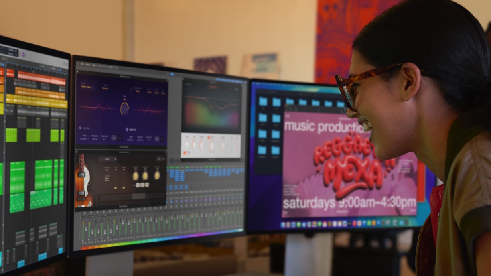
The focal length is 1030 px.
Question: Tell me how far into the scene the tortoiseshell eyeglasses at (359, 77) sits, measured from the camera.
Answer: 145.7 centimetres

